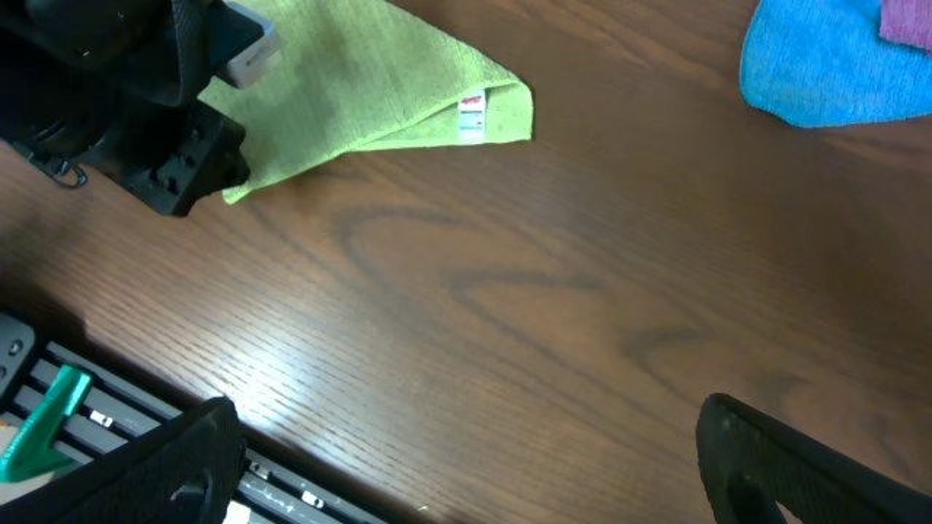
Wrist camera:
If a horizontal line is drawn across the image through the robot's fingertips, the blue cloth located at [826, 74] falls above it.
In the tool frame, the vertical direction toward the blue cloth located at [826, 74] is up.
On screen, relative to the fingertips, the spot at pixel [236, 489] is lower.
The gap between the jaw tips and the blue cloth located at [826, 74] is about 431 mm.
